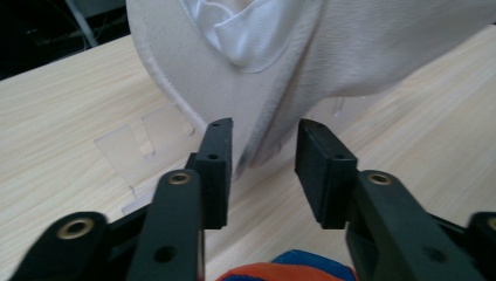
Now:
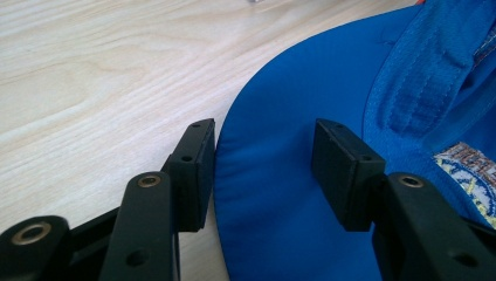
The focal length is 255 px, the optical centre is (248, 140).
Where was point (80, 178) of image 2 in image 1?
out of view
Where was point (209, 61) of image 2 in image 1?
out of view
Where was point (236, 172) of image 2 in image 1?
out of view
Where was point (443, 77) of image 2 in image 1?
out of view
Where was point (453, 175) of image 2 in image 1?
out of view
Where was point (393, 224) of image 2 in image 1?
on the gripper
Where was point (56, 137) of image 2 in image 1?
out of view
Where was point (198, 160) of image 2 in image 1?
on the gripper
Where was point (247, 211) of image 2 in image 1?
out of view
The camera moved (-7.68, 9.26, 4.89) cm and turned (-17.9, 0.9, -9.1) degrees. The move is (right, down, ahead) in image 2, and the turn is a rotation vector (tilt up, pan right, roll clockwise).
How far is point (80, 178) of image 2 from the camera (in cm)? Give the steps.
Same point in image 1: out of view, so can't triangulate
Depth by eye ≈ 11.3 cm
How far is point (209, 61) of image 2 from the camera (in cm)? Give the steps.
Same point in image 1: out of view, so can't triangulate
Depth by eye ≈ 13.9 cm
